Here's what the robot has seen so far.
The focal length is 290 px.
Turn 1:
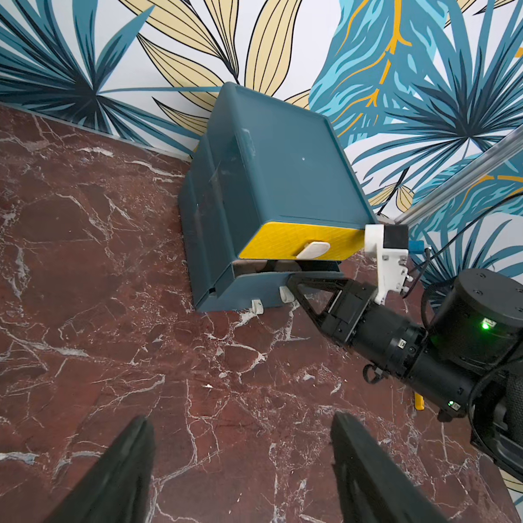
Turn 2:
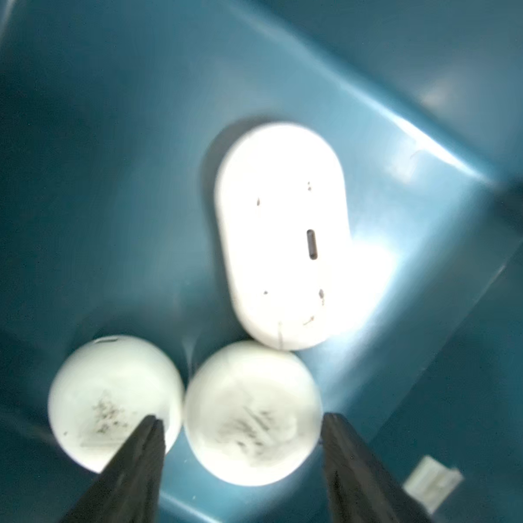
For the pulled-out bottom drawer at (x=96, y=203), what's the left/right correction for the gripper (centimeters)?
5.5 centimeters left
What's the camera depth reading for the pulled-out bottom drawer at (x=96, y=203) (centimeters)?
11.0 centimeters
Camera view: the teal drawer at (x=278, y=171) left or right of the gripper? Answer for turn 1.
right
